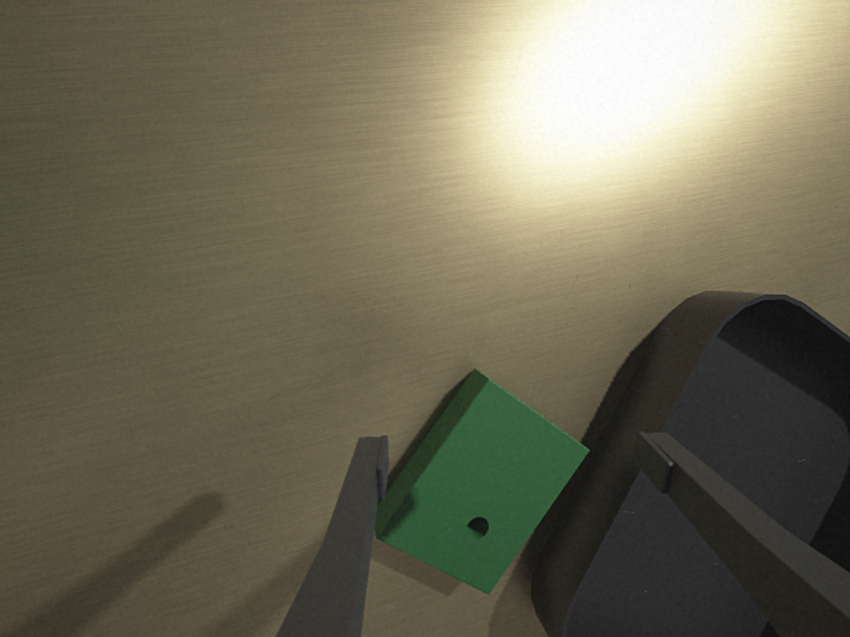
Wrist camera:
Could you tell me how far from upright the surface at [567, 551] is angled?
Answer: About 0°.
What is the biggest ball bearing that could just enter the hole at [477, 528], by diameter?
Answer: About 0.011 m.
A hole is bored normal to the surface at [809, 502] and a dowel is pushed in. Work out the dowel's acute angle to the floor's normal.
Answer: About 0°.
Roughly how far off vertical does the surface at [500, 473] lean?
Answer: About 90°.
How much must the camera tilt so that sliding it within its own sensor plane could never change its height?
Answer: About 15°.
